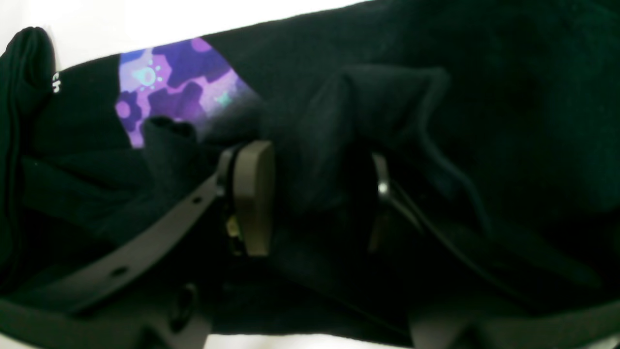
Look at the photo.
closer one? the spot at pixel (391, 138) / the spot at pixel (251, 14)
Reply in plain English.
Answer: Of the spot at pixel (391, 138) and the spot at pixel (251, 14), nearest the camera position is the spot at pixel (391, 138).
Work out how far the t-shirt @ (509, 96) is from the camera's viewpoint. I need it in metres. Reply in plain English.
Answer: The estimated depth of the t-shirt @ (509, 96) from the camera is 0.105 metres.
How far off is the spot at pixel (395, 21) from whoever took this picture, in metres? Reply in plain English.
Answer: The spot at pixel (395, 21) appears at a camera distance of 0.112 metres.
How much farther into the scene does the spot at pixel (158, 14) lie than the spot at pixel (526, 109), in metres? Reply in plain English.
Answer: The depth gap between the spot at pixel (526, 109) and the farther spot at pixel (158, 14) is 0.049 metres.
camera to the spot at pixel (551, 131) distance pls
I need it in metres. Reply in plain English.
Answer: Looking through the camera, the spot at pixel (551, 131) is about 0.101 metres away.
Depth of the spot at pixel (396, 85) from the viewer, in metres? Reply in plain English.
Answer: Seen from the camera, the spot at pixel (396, 85) lies at a depth of 0.101 metres.
What's the length of the vector from the t-shirt @ (509, 96) to the spot at pixel (396, 85), in metres? Reply in plain English.
Answer: The estimated distance from the spot at pixel (396, 85) to the t-shirt @ (509, 96) is 0.047 metres.
I'm wondering how far the spot at pixel (158, 14) is from the spot at pixel (395, 21). I need it in metres. Reply in plain English.
Answer: A string stretched from the spot at pixel (395, 21) to the spot at pixel (158, 14) would measure 0.133 metres.
